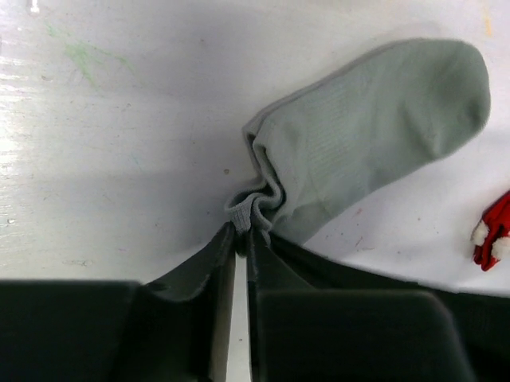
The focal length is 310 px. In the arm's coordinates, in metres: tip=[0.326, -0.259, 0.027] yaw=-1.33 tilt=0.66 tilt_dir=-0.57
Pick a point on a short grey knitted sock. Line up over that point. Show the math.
Short grey knitted sock: at (376, 121)
Going straight down, the gripper lands at: (227, 215)
Offset right in the image ≈ 0.086 m
Offset up in the image ≈ 0.042 m
Image right, in the arm's axes = (cos(yaw), sin(yaw)) = (cos(-1.33), sin(-1.33)) = (0.238, -0.971)
Image up, in the arm's axes = (-sin(yaw), cos(yaw)) = (0.971, 0.238)
Move = offset right × image right + offset up × image up = 0.086 × (0.238, -0.971) + 0.042 × (0.971, 0.238) = (0.061, -0.074) m
Goal = tip + move = (0.326, -0.259) + (0.061, -0.074) = (0.387, -0.333) m
Length of the move = √(0.061² + (-0.074)²) = 0.096 m
Already lined up (within 0.02 m)? 0.096 ≥ 0.02, so no
